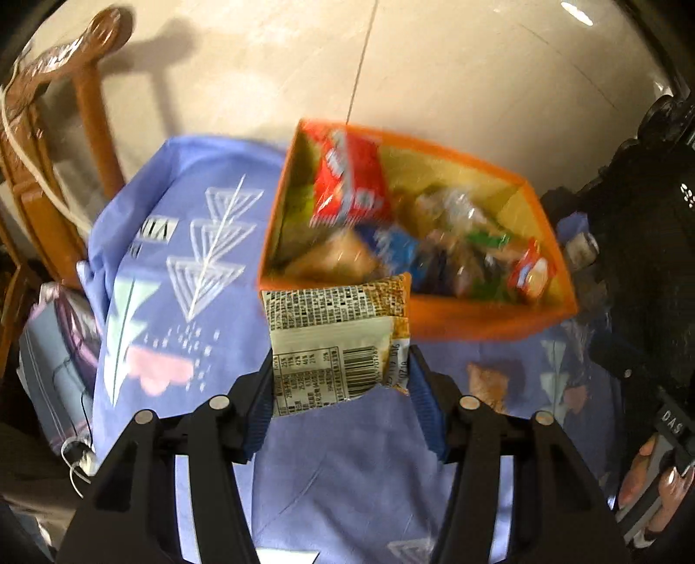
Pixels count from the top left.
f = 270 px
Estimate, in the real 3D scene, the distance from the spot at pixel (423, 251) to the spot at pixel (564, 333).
I get 343mm.
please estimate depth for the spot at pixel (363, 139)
Its depth is about 255mm.
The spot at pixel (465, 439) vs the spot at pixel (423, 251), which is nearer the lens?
Looks like the spot at pixel (465, 439).
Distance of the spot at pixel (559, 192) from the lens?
Around 356mm.
